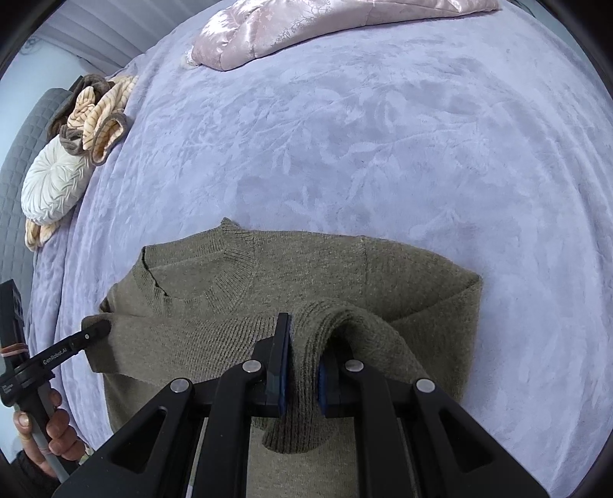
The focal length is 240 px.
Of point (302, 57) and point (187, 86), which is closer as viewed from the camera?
point (302, 57)

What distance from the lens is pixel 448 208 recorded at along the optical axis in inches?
5.20

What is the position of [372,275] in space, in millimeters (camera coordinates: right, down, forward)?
(42, 8, 137)

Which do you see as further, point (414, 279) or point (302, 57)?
point (302, 57)

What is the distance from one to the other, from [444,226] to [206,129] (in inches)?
10.75

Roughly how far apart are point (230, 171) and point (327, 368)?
19.4 centimetres

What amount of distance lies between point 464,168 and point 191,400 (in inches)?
7.84

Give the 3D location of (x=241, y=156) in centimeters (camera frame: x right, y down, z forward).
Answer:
(-5.6, -9.9, 20.5)

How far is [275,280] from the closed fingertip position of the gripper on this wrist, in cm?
4.8

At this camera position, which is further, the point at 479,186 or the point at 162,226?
the point at 162,226

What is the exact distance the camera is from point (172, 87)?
1.107 ft

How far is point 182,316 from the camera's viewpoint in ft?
0.68

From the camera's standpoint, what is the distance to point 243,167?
20.2 centimetres

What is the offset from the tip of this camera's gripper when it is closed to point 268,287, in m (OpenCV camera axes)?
(-0.024, -0.018, 0.038)

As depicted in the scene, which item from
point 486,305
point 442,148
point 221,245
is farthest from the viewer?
point 221,245

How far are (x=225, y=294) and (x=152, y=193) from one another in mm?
195

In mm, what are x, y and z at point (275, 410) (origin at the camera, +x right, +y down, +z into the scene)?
(-8, 47, 65)

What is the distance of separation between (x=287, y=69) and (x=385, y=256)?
0.804 ft

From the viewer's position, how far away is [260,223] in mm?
184

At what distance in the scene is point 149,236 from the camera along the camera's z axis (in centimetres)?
24.6

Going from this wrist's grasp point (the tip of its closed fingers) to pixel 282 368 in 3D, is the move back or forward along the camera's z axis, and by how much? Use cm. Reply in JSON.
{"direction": "back", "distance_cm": 5.0}

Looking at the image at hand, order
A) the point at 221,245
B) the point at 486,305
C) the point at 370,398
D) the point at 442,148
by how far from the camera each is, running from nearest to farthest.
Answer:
1. the point at 370,398
2. the point at 486,305
3. the point at 442,148
4. the point at 221,245

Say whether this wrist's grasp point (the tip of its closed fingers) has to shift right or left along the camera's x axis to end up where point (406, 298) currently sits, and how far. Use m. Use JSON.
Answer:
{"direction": "right", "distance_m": 0.060}

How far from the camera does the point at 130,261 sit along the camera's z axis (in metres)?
0.26

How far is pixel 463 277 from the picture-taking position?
11.7 centimetres

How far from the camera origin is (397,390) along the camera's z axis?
6.9 cm

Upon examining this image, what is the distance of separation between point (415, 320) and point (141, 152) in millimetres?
441
